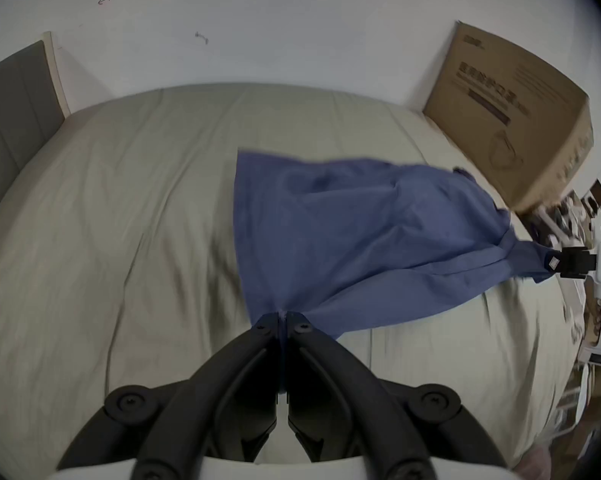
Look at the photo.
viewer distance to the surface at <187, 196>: 25.6 cm
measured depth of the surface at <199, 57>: 46.2 cm
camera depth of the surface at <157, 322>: 16.5 cm
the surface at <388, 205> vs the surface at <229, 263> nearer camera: the surface at <229, 263>
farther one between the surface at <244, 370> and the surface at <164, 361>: the surface at <164, 361>
